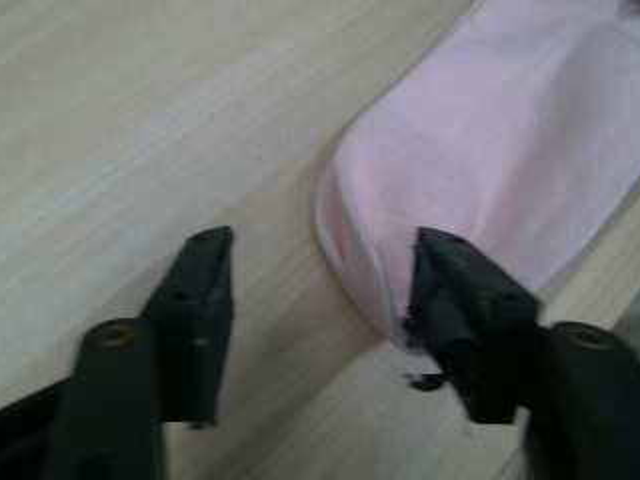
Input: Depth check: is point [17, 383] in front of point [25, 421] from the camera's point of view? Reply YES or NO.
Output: NO
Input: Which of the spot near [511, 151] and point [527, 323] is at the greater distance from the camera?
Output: the spot near [511, 151]
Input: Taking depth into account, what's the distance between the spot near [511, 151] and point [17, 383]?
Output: about 153 mm
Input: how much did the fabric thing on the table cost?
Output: can't tell from the photo
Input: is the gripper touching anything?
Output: looks like its right finger is against the fabric
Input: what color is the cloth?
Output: light pink
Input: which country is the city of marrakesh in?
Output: morocco
